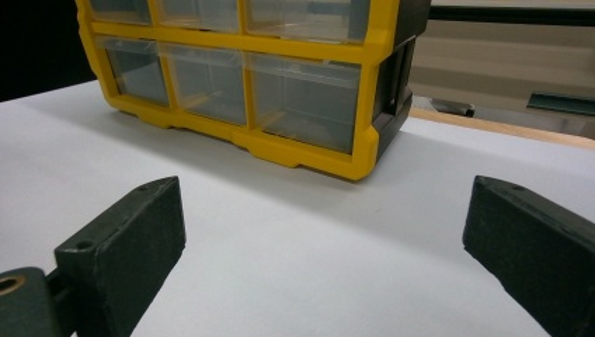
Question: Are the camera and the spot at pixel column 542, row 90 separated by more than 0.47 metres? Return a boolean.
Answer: True

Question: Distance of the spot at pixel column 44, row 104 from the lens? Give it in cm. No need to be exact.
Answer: Depth: 47 centimetres.

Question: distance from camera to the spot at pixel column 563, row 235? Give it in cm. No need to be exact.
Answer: It's 7 centimetres away.

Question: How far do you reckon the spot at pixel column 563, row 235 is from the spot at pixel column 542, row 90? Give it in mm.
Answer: Best guess: 1407 millimetres.

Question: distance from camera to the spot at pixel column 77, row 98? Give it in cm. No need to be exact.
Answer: Somewhere near 49 centimetres.

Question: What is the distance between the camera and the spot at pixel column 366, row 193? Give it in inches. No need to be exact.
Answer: I'd estimate 11 inches.

